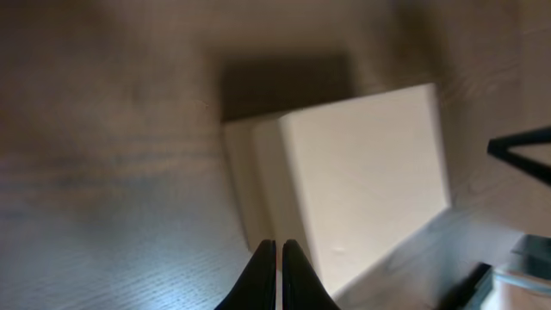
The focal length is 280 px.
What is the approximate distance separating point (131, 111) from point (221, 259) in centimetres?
15.4

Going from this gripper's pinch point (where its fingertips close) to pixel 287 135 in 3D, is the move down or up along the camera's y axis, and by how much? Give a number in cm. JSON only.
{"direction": "up", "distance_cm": 4.6}

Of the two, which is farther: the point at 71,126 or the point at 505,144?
the point at 505,144

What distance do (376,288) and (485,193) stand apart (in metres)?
0.426

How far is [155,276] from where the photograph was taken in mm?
231

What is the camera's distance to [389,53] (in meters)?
0.413

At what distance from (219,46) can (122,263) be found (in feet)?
0.662

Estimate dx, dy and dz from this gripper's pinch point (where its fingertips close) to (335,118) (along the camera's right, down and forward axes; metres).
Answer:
(0.043, -0.061, 0.109)

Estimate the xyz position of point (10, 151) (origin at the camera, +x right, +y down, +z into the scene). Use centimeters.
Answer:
(-17.2, -0.3, 17.8)

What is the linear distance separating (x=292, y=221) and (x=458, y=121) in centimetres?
50.7

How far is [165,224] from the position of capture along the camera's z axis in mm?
235

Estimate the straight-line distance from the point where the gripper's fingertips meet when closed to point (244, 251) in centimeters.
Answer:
19.7

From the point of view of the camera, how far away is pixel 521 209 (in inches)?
31.55

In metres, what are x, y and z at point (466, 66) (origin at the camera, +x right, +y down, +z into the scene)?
(0.385, -0.182, 0.565)

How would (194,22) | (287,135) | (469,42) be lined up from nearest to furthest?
(287,135) → (194,22) → (469,42)

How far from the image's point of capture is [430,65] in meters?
0.483

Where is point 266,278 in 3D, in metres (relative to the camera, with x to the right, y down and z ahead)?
(-0.003, 0.029, 0.067)

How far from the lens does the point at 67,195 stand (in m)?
0.195

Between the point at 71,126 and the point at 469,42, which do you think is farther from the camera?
the point at 469,42

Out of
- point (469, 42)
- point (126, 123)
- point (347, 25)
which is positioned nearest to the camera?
point (126, 123)

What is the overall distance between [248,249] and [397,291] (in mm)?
296

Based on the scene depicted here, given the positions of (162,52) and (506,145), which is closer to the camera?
(162,52)

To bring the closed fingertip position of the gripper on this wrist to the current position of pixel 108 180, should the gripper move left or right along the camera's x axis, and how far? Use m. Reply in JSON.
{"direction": "left", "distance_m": 0.127}

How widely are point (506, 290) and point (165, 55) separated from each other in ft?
3.091

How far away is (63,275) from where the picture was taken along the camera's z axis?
19.5cm

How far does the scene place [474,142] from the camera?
0.600 metres

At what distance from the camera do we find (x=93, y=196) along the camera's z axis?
204 millimetres
